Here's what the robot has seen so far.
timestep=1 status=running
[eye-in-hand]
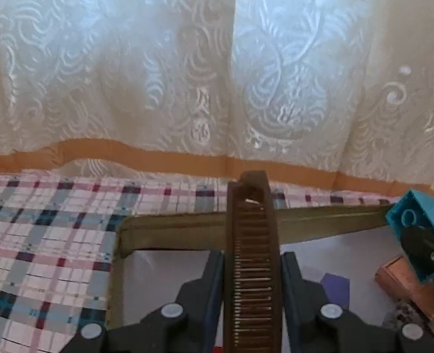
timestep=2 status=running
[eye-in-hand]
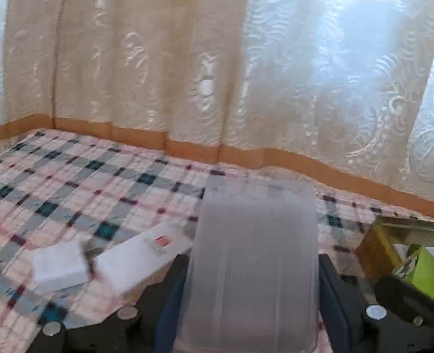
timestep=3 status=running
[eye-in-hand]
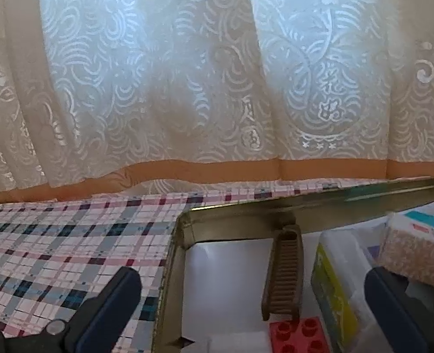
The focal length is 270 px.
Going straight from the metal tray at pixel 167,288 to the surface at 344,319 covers 10.7 cm.
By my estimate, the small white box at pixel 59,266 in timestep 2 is 17.9 cm from the camera.
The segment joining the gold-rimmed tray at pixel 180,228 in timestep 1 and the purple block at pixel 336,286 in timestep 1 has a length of 12.4 cm.
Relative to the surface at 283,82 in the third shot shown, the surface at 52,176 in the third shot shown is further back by 9.4 cm.
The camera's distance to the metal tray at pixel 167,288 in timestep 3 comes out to 15.9 cm.
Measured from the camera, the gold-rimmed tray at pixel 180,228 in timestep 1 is 20.8 cm away.
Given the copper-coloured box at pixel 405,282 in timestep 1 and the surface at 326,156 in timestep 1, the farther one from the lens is the surface at 326,156 in timestep 1.
